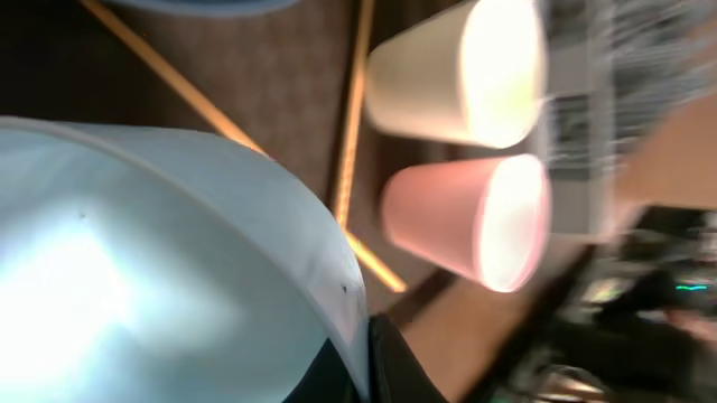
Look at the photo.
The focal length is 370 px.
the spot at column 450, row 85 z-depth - 163 mm
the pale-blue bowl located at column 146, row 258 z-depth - 117 mm
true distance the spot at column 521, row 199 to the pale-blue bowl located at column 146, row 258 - 181 mm
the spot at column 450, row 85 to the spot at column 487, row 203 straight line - 59 mm
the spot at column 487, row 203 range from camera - 177 mm
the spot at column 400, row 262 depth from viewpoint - 269 mm
